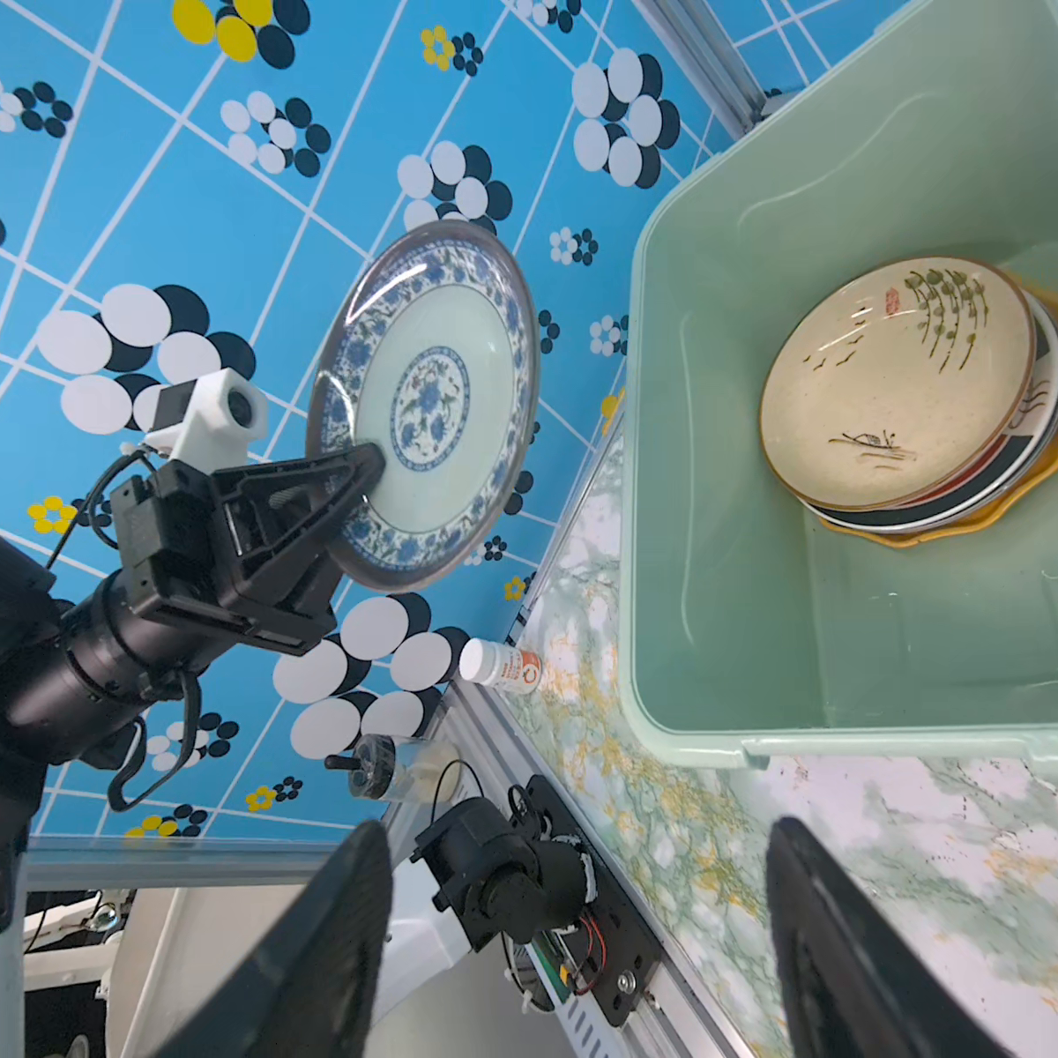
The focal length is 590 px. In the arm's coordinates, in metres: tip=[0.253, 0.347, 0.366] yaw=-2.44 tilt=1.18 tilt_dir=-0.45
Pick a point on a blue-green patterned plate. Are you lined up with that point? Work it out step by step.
Blue-green patterned plate: pixel (431, 408)
Where the gripper would land if it went straight down: (1034, 894)
Offset right in the image ~ -0.110 m
Offset up in the image ~ 0.172 m
Image right, in the arm's axes = (cos(yaw), sin(yaw)) = (cos(-2.44), sin(-2.44)) = (-0.764, -0.645)
Image up, in the arm's axes = (-sin(yaw), cos(yaw)) = (0.645, -0.764)
Move = offset right * image right + offset up * image up = -0.110 * (-0.764, -0.645) + 0.172 * (0.645, -0.764) = (0.195, -0.060) m
Target = tip + move = (0.253, 0.347) + (0.195, -0.060) = (0.448, 0.287) m
Length of the move = sqrt(0.195**2 + (-0.060)**2) = 0.204 m
Lined up (within 0.02 m)? 0.204 >= 0.02, so no
